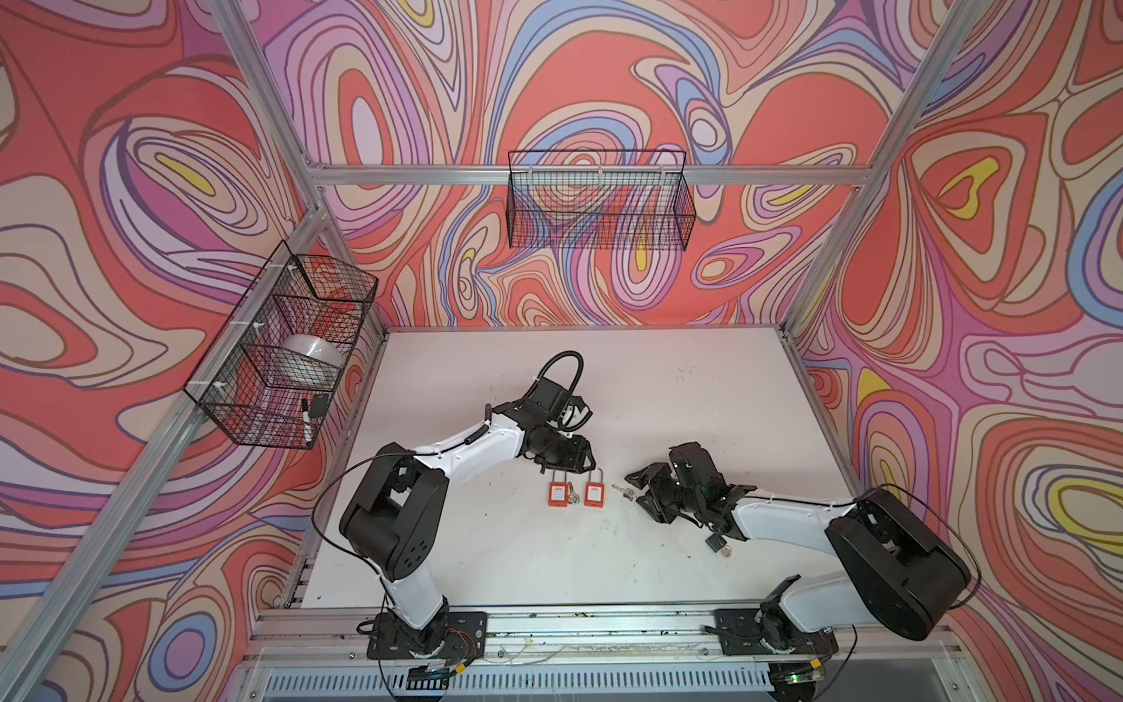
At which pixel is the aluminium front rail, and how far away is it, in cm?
(313, 637), 75.3 cm
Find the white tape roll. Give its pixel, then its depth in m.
(314, 362), 0.718 m
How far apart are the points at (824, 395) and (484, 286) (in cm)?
95.6
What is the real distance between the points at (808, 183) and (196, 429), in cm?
125.1
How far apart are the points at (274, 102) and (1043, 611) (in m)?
1.488
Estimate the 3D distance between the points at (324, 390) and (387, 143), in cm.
52.6
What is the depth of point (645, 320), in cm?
127.3
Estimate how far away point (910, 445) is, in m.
0.835
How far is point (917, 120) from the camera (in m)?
0.837
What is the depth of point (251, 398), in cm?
72.4
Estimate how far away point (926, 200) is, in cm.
80.8
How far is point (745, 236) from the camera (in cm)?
106.8
